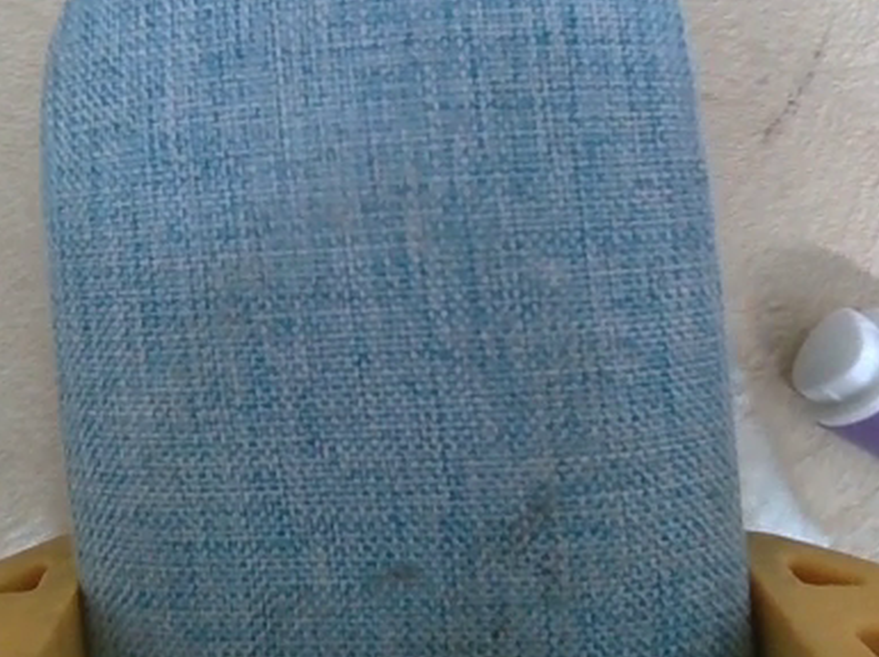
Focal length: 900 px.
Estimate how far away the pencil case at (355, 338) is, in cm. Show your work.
True span ~ 5.7 cm
Edges: (58, 367), (719, 303)
Apparent span = sqrt((719 - 58)**2 + (367 - 303)**2) = 664 px
Distance from the camera = focal length * true span / apparent span = 900 * 5.7 / 664 = 7.7 cm
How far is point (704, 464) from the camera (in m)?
0.075
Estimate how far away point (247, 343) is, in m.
0.073
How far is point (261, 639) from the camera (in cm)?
7.2
